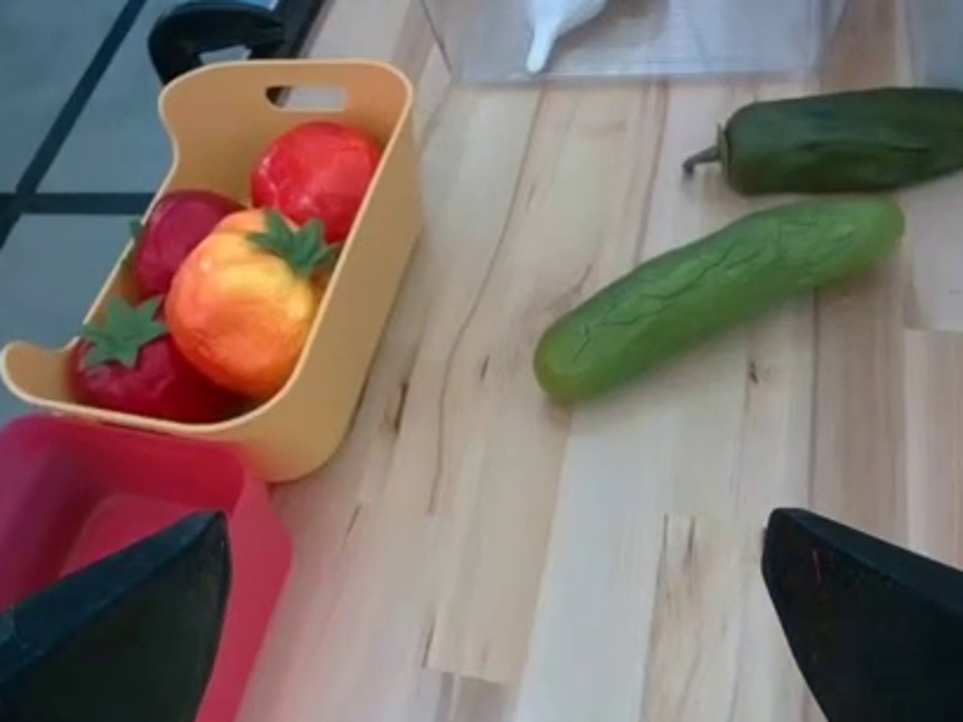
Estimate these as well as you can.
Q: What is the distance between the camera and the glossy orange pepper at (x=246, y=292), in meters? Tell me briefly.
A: Its depth is about 0.296 m.
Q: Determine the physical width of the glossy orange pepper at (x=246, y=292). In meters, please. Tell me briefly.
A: 0.057 m
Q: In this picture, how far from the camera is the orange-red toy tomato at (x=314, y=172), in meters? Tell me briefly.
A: Approximately 0.360 m.
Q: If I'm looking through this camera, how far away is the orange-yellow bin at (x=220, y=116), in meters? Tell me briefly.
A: Depth: 0.406 m.
